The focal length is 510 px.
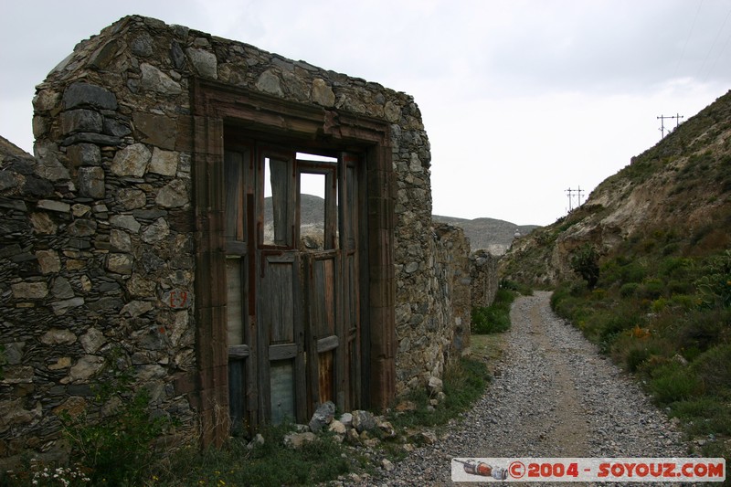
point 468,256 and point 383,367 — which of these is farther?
point 468,256

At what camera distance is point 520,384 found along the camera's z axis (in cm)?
849

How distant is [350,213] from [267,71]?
1998mm

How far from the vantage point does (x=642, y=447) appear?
559cm

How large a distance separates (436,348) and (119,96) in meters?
5.37

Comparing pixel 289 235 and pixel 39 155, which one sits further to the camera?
pixel 289 235

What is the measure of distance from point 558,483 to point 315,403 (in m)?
2.59

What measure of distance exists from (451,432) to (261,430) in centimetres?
228

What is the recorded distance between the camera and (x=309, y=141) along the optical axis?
5.70 meters

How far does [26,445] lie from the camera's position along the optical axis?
3.51m

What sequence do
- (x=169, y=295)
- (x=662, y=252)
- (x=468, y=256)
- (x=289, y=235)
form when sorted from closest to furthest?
(x=169, y=295)
(x=289, y=235)
(x=468, y=256)
(x=662, y=252)

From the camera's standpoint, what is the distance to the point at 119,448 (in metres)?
3.68

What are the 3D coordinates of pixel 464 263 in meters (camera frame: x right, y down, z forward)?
(2.34, 0.47, 12.15)

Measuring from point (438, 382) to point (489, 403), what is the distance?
860 mm

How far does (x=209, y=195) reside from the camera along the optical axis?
452 cm

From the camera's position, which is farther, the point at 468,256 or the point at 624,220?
the point at 624,220

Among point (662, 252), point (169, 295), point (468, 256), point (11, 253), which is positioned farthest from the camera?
point (662, 252)

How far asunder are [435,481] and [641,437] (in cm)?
277

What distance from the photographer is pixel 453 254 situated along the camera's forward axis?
10719mm

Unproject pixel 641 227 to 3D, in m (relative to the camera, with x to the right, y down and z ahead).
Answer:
(12.02, -0.68, 22.38)

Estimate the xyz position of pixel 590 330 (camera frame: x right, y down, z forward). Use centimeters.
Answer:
(551, 213, 1259)

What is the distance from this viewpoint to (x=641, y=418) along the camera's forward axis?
6512mm

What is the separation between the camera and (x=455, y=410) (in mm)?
6660
